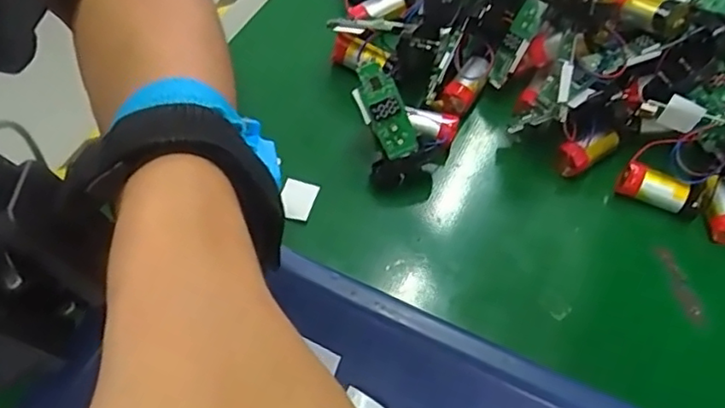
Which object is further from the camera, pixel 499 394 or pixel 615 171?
pixel 615 171

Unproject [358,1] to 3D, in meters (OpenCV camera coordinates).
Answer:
(-0.002, -0.107, 0.335)

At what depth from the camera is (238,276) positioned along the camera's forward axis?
139mm

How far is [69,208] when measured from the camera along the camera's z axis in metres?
0.169

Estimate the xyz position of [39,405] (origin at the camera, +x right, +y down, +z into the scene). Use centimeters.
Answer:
(-9.7, 6.1, 19.3)

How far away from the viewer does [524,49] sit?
29.6cm

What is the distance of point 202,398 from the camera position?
0.366 feet

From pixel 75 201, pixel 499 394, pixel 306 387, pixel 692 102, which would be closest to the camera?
pixel 306 387

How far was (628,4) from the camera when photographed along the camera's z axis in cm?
28.8

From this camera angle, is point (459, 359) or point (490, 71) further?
point (490, 71)

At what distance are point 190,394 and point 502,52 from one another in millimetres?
239

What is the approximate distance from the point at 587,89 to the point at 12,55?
0.850 ft

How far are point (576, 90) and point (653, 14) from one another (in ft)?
0.147

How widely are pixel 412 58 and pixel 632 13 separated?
0.103 meters

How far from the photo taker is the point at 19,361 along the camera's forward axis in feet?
0.540

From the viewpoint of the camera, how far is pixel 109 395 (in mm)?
112

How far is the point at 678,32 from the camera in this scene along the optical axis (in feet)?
0.889

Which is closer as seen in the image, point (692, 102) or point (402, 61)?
point (692, 102)

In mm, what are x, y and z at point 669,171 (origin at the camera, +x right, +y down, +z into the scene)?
(140, -15, 280)

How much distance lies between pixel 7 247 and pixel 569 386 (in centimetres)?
17.6

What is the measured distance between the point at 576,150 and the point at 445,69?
7.2 centimetres

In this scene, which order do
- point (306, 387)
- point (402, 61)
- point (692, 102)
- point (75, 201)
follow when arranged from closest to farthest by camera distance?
point (306, 387) → point (75, 201) → point (692, 102) → point (402, 61)

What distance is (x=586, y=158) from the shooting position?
287 mm
